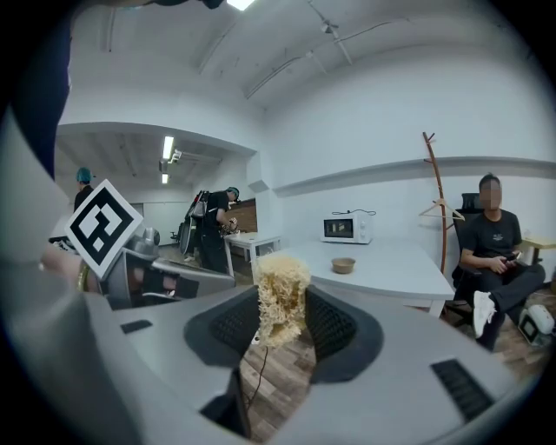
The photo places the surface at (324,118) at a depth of 1.4 m.
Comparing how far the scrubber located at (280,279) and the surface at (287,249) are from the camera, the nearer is the scrubber located at (280,279).
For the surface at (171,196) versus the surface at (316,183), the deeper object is the surface at (171,196).
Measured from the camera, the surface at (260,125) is 2.1 m away.
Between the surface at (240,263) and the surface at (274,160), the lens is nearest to the surface at (274,160).
